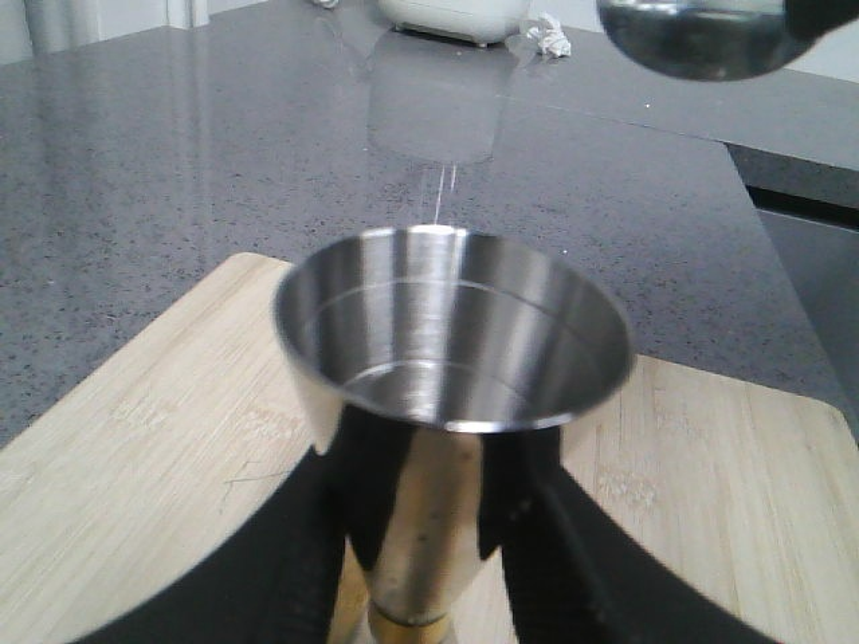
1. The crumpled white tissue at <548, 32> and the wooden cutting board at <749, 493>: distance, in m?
In the real scene, the crumpled white tissue at <548, 32> and the wooden cutting board at <749, 493> are separated by 0.854 meters, point to point.
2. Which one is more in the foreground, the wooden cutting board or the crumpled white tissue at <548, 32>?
When the wooden cutting board and the crumpled white tissue at <548, 32> are compared by distance to the camera, the closer is the wooden cutting board.
